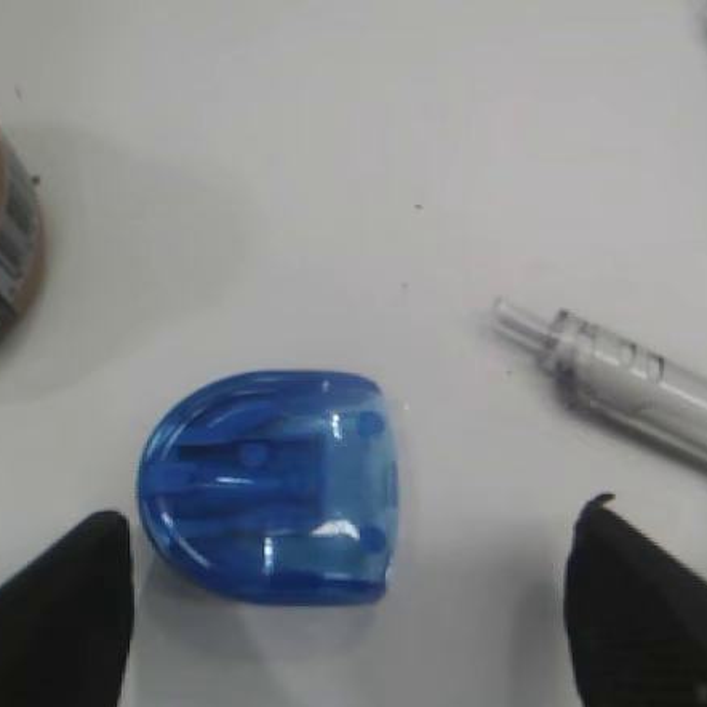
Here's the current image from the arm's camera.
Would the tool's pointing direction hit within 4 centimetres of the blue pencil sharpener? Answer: yes
